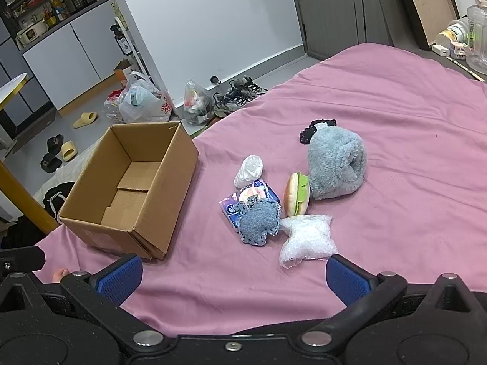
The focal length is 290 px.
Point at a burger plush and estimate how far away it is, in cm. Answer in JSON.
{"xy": [296, 198], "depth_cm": 34.9}
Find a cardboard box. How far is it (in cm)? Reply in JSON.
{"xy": [123, 205], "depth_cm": 48.5}
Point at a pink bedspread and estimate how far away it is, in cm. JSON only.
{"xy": [443, 199], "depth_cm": 30.2}
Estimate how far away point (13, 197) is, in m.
0.801
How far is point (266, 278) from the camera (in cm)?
32.9
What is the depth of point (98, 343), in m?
0.051
